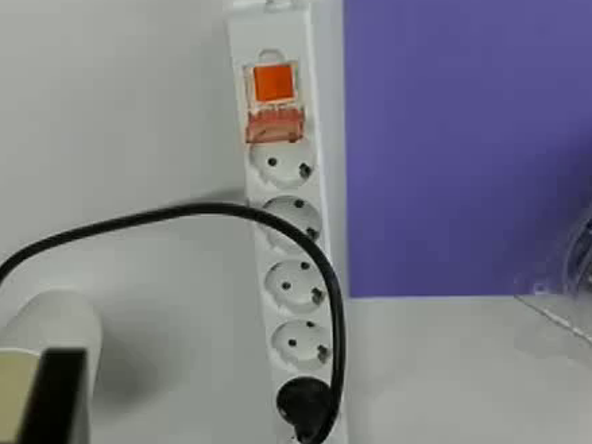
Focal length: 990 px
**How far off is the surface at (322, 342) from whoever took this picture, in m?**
Somewhere near 0.643 m.

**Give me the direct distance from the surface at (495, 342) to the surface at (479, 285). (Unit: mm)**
Best guess: 44 mm.

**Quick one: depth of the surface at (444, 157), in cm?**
About 62.4 cm from the camera.

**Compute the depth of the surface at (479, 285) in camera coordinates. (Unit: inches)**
About 25.9 in from the camera.

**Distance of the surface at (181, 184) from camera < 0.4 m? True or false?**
False.

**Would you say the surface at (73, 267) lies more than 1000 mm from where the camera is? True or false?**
False.

